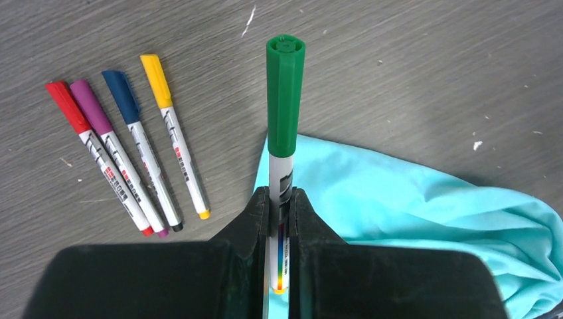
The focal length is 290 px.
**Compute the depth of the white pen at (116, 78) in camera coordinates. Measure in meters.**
0.212 m

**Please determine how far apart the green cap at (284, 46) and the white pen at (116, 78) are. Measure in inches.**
7.1 in

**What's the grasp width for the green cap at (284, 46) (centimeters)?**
1.0 cm

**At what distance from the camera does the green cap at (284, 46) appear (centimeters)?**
8.4 cm

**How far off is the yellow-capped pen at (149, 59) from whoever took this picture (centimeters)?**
20.9 cm

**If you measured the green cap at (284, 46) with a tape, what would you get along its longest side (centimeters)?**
4.0 cm

